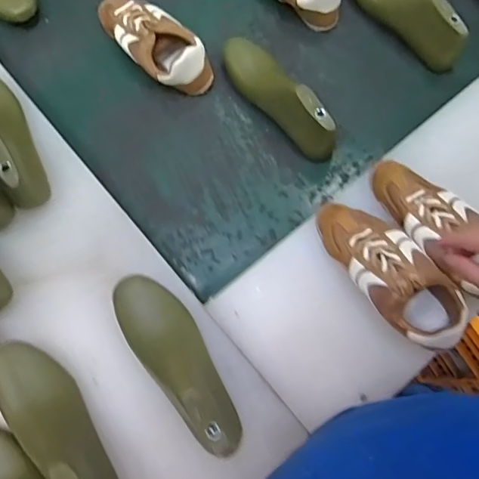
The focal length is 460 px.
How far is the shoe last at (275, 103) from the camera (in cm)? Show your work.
Endpoints: (225, 43), (334, 147)
Real size ≈ 23.0 cm
Size in the image = √((334 - 225)² + (147 - 43)²) = 151 px
Distance = focal length · real size / size in the image = 460 · 23.0 / 151 = 70.1 cm
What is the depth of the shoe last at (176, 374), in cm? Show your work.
Endpoints: (124, 278), (237, 448)
Real size ≈ 24.0 cm
Size in the image = √((237 - 124)² + (448 - 278)²) = 204 px
Distance = focal length · real size / size in the image = 460 · 24.0 / 204 = 54.1 cm
